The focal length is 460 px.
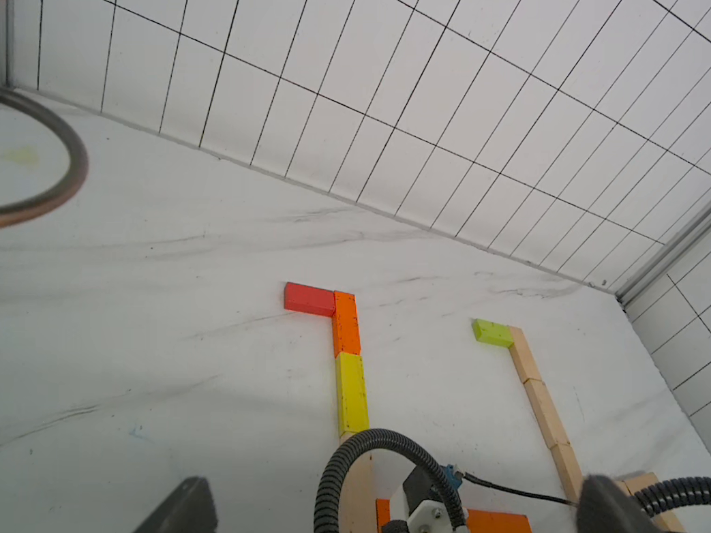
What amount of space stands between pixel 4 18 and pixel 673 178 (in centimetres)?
104.0

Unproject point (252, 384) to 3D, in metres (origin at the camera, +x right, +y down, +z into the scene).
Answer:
(-0.099, 0.108, 0.473)

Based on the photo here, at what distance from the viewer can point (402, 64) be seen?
638mm

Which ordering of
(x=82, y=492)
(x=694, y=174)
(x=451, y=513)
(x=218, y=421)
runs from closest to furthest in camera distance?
(x=451, y=513)
(x=82, y=492)
(x=218, y=421)
(x=694, y=174)

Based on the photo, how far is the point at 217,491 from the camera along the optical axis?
39.7 cm

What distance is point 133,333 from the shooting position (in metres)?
0.454

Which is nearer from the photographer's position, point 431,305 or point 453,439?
point 453,439

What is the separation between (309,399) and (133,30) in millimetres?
486

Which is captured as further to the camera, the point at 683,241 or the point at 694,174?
the point at 683,241

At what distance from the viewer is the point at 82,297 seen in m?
0.454

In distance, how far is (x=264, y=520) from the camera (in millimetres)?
399

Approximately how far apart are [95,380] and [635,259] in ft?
3.172

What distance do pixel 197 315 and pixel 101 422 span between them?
0.130 metres

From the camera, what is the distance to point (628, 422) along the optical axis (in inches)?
27.64

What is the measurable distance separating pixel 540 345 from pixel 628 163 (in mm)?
348

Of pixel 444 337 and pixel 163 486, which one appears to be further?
pixel 444 337

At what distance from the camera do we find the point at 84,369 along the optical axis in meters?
0.415

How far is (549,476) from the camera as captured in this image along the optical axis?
0.563 metres

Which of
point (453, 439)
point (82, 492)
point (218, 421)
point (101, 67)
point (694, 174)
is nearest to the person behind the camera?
point (82, 492)

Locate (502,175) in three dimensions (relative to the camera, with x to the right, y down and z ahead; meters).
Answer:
(0.259, -0.149, 0.775)

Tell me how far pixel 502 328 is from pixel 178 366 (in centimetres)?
46.0

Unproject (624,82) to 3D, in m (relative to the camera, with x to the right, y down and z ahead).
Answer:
(0.419, -0.269, 0.674)

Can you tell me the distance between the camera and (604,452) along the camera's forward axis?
0.634 m
